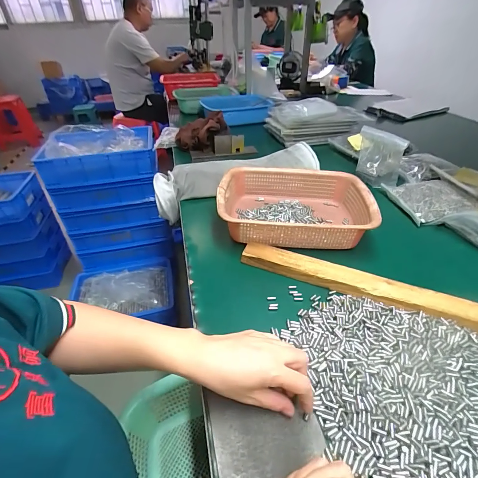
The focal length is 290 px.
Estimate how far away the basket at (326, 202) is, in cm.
59.0
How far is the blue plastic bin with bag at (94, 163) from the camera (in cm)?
114.2
